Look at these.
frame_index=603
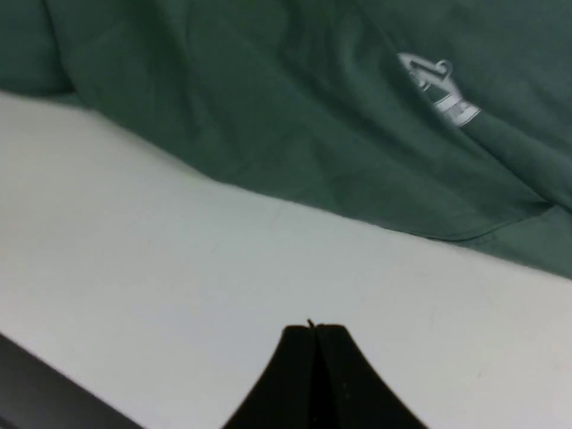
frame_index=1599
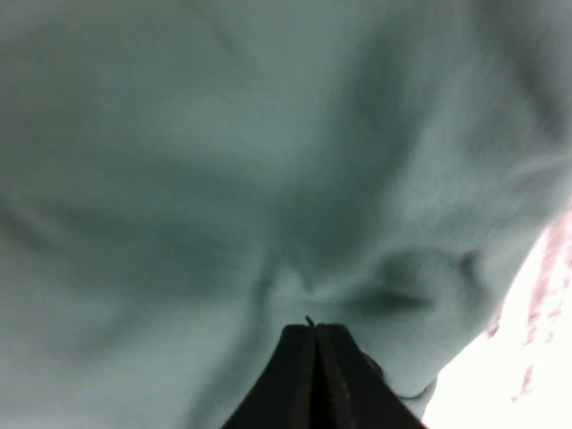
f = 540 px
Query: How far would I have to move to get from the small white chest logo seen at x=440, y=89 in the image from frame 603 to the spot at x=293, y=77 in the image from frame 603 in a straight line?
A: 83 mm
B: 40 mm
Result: A
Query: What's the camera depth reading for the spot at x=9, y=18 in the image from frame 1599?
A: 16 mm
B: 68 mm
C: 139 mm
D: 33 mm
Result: C
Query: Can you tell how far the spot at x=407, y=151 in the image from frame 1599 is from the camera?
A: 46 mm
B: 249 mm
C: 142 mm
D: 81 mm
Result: C
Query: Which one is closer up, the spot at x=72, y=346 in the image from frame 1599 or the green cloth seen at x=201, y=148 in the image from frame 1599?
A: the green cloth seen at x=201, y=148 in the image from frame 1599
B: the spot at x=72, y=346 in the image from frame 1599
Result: A
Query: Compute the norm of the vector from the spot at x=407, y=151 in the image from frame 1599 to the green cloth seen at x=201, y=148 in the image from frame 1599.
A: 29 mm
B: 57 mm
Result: B
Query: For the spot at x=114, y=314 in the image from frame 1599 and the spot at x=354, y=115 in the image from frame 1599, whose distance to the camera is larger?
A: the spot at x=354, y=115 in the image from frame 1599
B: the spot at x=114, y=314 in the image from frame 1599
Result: B
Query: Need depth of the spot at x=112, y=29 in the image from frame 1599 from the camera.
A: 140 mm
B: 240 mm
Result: A
